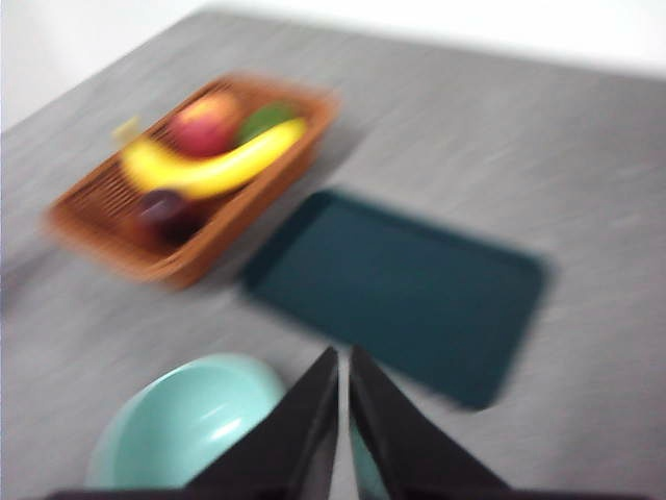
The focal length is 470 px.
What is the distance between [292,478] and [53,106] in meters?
0.858

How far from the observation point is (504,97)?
624mm

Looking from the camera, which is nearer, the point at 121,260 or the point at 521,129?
the point at 121,260

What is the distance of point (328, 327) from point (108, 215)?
29.2cm

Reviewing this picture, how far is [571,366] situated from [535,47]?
490mm

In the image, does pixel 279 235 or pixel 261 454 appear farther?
pixel 279 235

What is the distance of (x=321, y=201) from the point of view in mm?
528

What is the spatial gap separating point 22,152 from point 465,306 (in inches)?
25.50

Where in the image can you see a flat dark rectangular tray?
(401,291)

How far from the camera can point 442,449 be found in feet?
0.246

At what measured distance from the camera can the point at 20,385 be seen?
1.375 feet

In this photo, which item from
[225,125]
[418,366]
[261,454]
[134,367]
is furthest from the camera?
[225,125]

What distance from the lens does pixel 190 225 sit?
48.6 cm

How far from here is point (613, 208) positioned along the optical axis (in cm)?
47.5

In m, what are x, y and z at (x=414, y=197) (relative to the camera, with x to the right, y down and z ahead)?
(0.081, -0.057, 0.520)

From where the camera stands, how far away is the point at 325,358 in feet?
0.371

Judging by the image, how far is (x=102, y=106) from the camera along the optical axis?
73.1 centimetres

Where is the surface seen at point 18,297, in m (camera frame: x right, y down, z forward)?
(-0.336, 0.051, 0.490)
